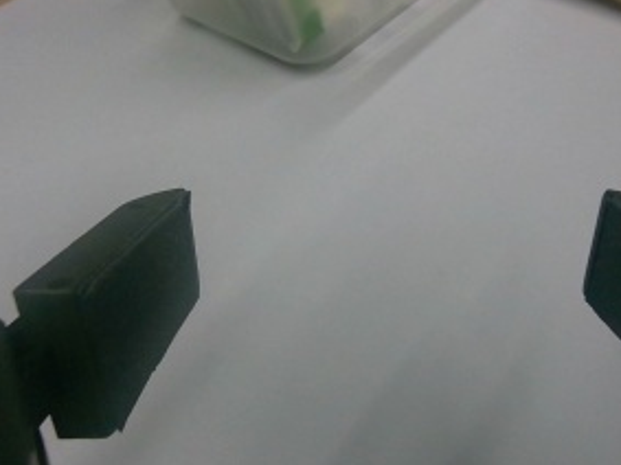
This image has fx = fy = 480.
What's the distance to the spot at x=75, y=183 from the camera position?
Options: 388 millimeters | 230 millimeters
230 millimeters
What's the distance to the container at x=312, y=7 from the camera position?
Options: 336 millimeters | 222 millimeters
222 millimeters
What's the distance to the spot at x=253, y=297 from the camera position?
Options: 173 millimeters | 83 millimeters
173 millimeters
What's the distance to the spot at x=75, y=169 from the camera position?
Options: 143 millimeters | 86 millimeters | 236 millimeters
236 millimeters
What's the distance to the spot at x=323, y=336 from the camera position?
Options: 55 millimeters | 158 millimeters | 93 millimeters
158 millimeters
